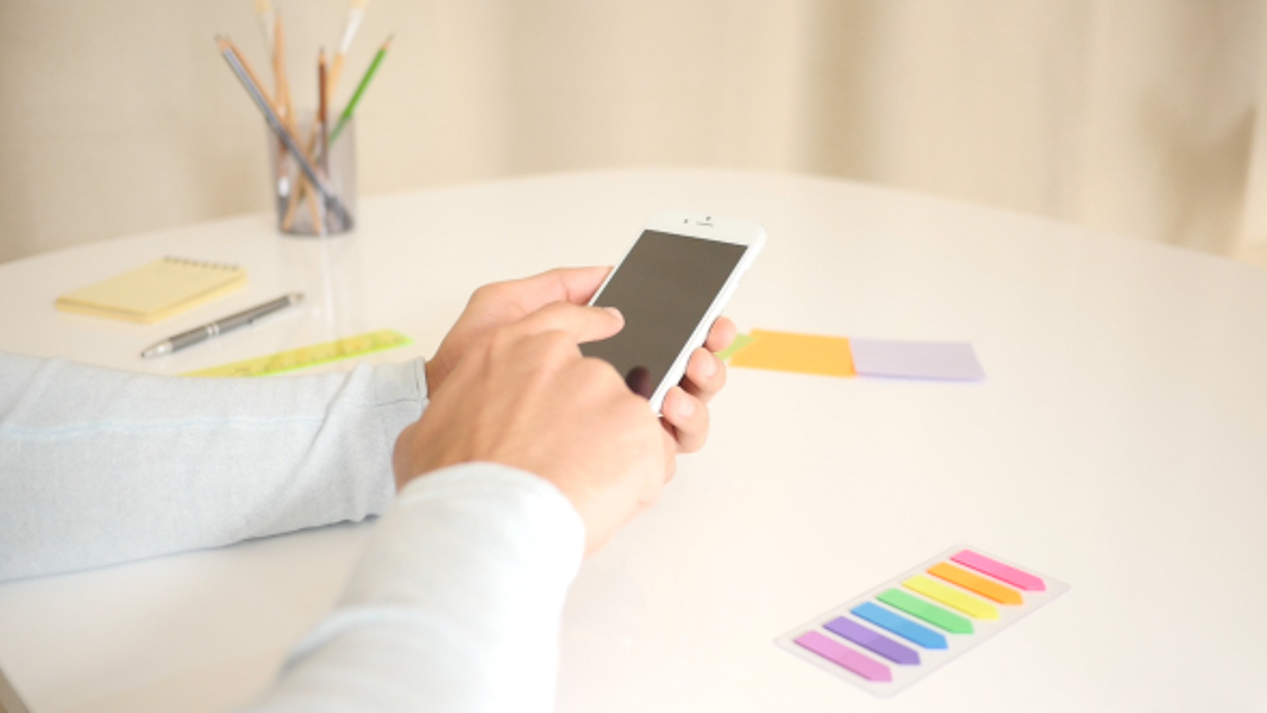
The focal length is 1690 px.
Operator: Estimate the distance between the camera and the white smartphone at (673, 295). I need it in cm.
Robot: 83.2 centimeters
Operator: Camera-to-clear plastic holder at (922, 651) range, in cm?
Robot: 71.1 centimeters
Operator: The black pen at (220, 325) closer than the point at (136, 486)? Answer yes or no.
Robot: No
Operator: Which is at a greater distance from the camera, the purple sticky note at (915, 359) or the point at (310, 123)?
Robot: The point at (310, 123)
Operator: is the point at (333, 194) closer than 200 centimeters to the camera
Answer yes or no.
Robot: Yes
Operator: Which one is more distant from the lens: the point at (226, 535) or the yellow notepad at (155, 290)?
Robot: The yellow notepad at (155, 290)
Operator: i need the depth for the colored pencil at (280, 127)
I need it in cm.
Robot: 117.3 centimeters
